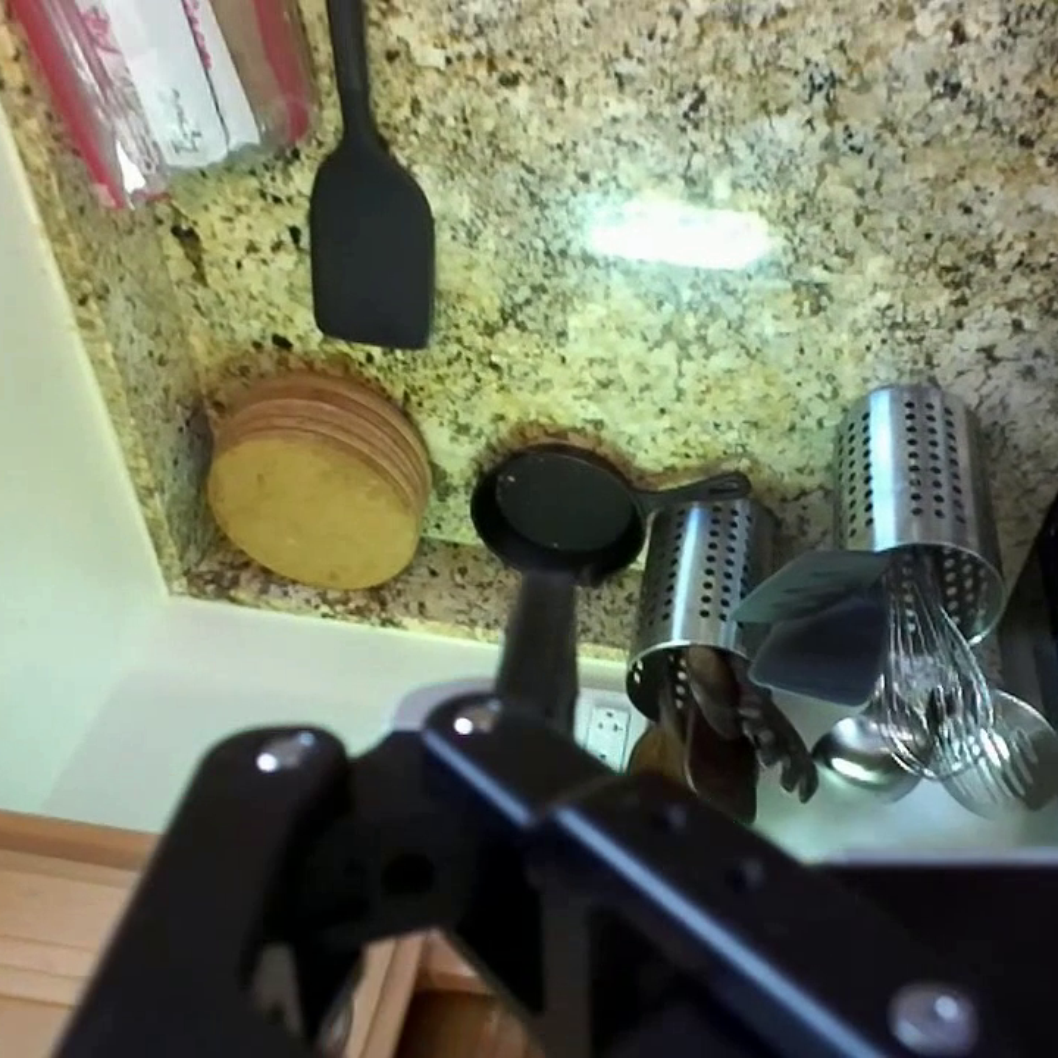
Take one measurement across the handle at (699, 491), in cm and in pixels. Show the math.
Physical span ≈ 10.2 cm
Edge pixels: (637, 503), (749, 482)
Span in the image = √((749 − 637)² + (503 − 482)²) = 114 px
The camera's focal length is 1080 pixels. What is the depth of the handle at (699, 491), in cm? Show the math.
Depth = focal length × physical span ÷ span in the image = 1080 × 10.2 ÷ 114 = 96.6 cm
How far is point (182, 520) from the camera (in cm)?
96.2
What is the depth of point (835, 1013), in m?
0.070
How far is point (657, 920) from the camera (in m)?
0.083
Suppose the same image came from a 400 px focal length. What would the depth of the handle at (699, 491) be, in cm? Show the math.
Depth = focal length × physical span ÷ span in the image = 400 × 10.2 ÷ 114 = 35.8 cm
